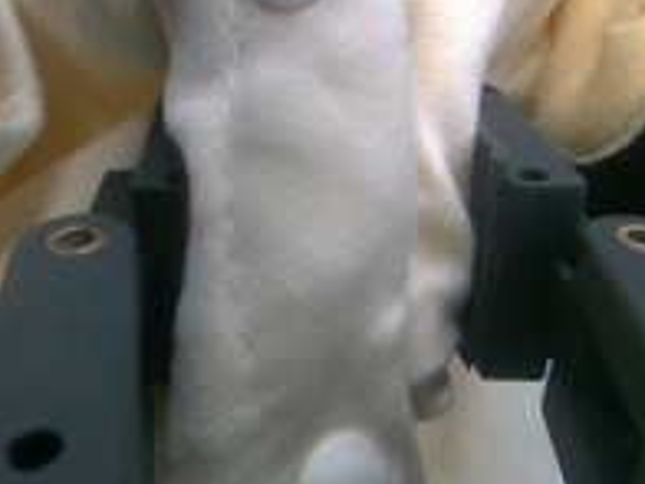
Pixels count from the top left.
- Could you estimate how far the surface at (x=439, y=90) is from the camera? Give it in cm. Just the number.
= 9.3
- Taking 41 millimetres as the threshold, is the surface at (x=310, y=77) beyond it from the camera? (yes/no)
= Yes
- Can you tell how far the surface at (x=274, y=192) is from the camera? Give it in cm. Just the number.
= 8.0
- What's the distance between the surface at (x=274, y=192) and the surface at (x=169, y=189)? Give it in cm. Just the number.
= 1.2
